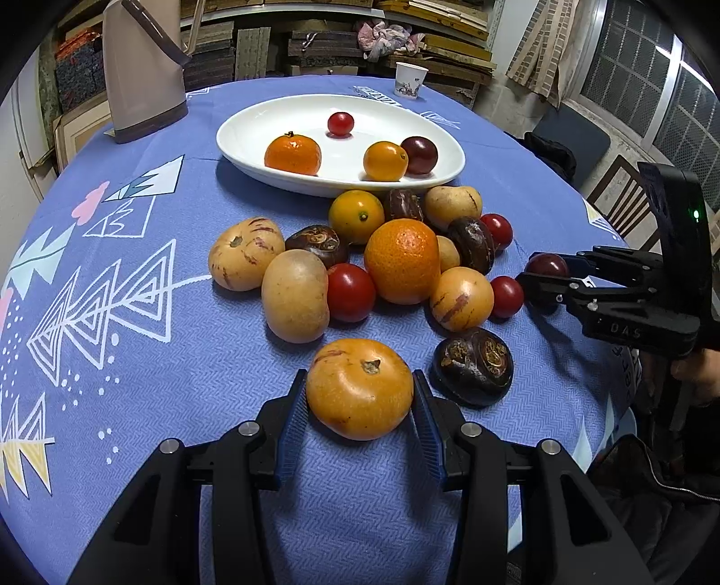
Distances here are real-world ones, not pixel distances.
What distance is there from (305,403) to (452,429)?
0.196ft

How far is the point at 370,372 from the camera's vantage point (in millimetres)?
99

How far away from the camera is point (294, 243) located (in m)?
0.154

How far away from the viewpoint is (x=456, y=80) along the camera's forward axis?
3.827 feet

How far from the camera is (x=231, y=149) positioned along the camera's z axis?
204 millimetres

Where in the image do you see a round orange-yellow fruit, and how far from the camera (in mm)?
(360, 388), 96 mm

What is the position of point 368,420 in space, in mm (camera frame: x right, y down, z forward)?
(3, 41, 94)

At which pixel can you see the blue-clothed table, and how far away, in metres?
(179, 368), 0.121 metres

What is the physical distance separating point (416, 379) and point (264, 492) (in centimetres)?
8.4

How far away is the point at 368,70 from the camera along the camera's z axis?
42.91 inches

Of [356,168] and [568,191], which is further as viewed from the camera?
[568,191]

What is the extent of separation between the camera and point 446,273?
0.155m

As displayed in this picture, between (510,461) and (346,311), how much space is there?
0.326 feet

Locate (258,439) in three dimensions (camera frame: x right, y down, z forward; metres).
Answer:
(-0.030, 0.039, 0.071)

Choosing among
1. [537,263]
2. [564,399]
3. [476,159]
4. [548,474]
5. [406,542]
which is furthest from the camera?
[476,159]

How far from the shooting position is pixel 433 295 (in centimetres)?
15.2

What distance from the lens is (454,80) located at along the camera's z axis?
116.1 cm

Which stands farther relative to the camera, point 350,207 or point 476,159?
point 476,159
